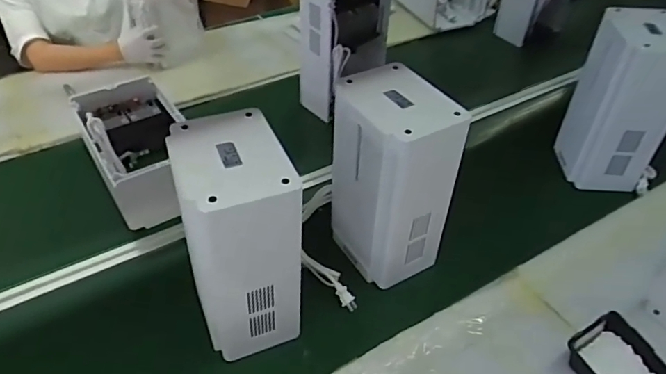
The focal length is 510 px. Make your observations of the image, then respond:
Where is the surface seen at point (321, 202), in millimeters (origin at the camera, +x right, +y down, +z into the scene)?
(-24, 33, 1080)

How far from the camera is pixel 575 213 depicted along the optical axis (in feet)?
3.720

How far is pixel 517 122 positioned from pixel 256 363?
94.1 centimetres

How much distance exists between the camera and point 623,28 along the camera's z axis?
3.343 feet

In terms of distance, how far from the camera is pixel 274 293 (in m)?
0.765

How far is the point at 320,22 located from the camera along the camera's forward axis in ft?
3.859

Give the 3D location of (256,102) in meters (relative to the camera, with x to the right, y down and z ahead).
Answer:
(-0.210, -0.231, 1.390)

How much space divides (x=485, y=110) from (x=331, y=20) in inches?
20.87

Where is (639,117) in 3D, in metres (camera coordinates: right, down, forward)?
(0.608, -0.139, 1.009)

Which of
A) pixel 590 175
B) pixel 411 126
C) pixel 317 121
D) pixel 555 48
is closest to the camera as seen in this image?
pixel 411 126

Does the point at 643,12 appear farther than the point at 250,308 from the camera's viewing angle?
Yes

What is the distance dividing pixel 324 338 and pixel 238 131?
385 millimetres

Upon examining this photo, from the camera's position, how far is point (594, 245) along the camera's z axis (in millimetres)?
1056

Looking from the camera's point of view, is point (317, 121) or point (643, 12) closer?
point (643, 12)

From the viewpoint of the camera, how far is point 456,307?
909 mm

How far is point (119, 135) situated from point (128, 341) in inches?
18.26

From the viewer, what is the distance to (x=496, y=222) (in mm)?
1013

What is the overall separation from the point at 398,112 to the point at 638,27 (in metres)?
0.604

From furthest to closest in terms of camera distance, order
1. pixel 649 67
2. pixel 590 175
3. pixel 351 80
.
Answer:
pixel 590 175 > pixel 649 67 > pixel 351 80

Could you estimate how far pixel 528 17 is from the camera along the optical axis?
156.8 centimetres

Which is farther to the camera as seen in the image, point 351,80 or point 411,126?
point 351,80

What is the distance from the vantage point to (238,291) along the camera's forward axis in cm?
73.4

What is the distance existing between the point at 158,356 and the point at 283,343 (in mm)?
213
